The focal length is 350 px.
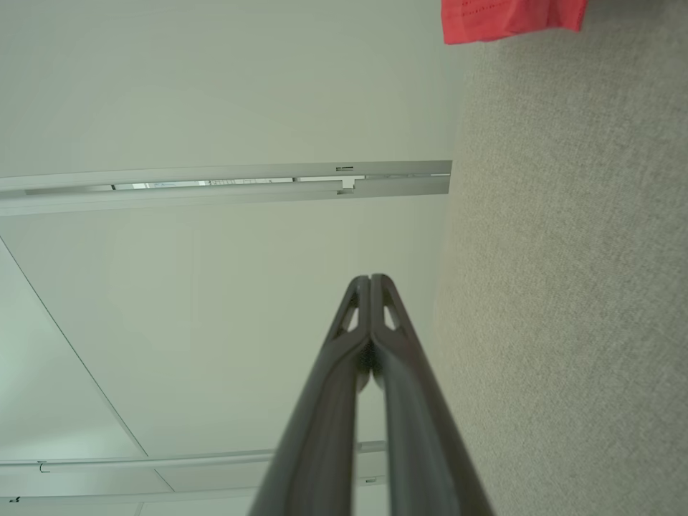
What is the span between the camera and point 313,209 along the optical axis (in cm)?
75.2

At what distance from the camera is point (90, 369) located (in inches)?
39.29

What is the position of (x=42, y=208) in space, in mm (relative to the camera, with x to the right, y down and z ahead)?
(-617, -101, 735)

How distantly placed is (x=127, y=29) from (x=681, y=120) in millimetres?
729

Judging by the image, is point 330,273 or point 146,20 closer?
point 146,20

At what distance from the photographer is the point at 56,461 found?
48.99 inches

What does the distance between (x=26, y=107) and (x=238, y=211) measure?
1.333ft

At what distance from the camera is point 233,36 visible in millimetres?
582

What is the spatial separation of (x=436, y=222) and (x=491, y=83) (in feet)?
1.680

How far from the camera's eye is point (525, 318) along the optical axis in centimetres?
23.3

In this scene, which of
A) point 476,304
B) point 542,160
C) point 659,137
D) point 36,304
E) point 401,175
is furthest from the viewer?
point 36,304

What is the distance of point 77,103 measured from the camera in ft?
2.073

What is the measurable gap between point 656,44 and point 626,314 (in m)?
0.111

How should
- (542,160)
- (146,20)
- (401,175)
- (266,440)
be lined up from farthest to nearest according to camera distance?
(266,440)
(401,175)
(146,20)
(542,160)

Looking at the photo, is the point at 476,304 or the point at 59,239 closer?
the point at 476,304

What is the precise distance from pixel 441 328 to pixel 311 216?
1.332ft

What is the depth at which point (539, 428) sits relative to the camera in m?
0.221

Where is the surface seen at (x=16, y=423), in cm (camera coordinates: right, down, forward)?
(-103.3, 52.5, 111.8)

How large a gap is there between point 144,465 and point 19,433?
0.404 metres

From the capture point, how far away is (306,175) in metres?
0.713

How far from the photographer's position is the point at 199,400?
42.53 inches

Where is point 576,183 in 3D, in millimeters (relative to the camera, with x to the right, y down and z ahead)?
(121, -39, 177)

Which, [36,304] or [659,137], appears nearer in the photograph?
[659,137]
